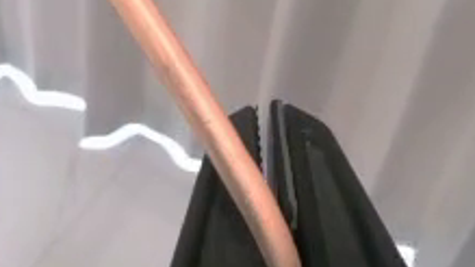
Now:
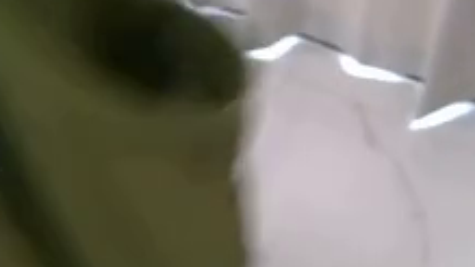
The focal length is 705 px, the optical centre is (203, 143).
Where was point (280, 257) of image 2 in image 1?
out of view
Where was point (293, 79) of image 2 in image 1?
[134, 163]
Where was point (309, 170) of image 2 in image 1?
[143, 253]
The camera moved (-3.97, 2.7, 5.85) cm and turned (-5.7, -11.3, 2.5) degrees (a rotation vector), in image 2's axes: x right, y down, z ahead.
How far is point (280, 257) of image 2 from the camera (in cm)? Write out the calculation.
Match in image 1: out of view, so can't triangulate
Estimated depth ≈ 127.6 cm
